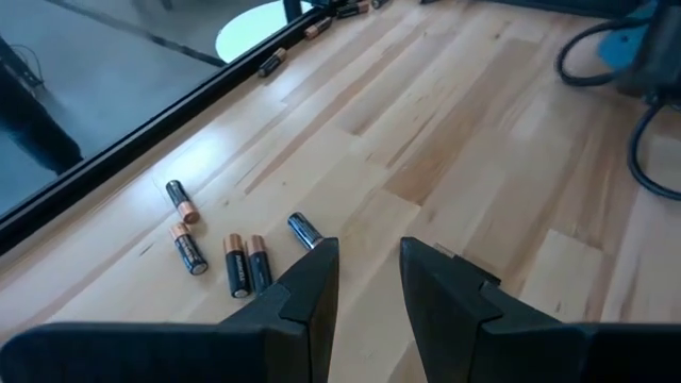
1. Would a gripper starting at the left edge of the image have more or less risk of hitting the copper-tipped battery at pixel (185,244) than one at the right edge?
more
2. Which direction in the camera image, right or left, would you advise sending the gripper so it ends up nearer the copper-and-black cylindrical battery at pixel (181,200)?
left
3. Taking the small battery at pixel (235,256) as zero, is the gripper's sideways error toward the camera's left or right?
right
4. Suppose the lens faces south horizontally: is the copper-and-black cylindrical battery at pixel (181,200) more to the east or west of the image centre?
east
5. If the next step is backing off from the copper-tipped battery at pixel (185,244), which way, left or right in the camera image, should the gripper head?
right
6. Relative to the small battery at pixel (235,256), is steering to the left a move away from or toward it?
toward
